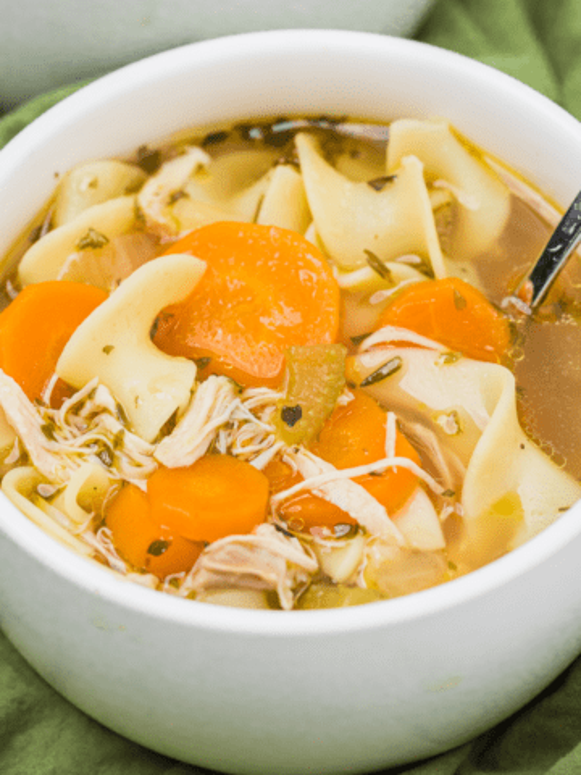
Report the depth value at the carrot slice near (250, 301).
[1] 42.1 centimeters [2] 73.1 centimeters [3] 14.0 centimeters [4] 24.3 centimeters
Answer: [4] 24.3 centimeters
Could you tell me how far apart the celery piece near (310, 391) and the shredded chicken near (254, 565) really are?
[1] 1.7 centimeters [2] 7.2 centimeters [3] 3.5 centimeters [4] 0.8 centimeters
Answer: [3] 3.5 centimeters
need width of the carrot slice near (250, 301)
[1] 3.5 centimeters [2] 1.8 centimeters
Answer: [1] 3.5 centimeters
